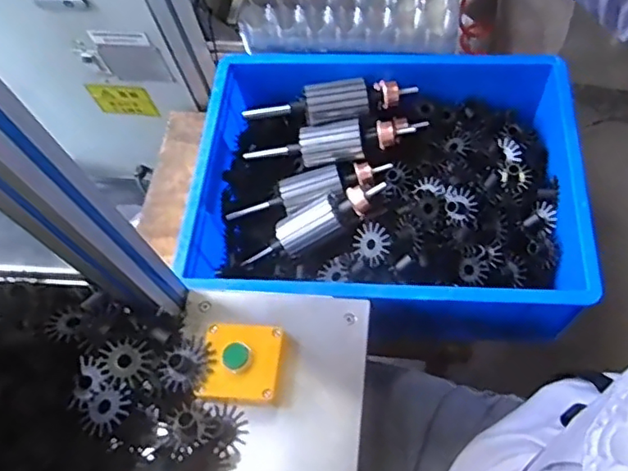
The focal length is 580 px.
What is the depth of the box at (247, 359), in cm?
57.4
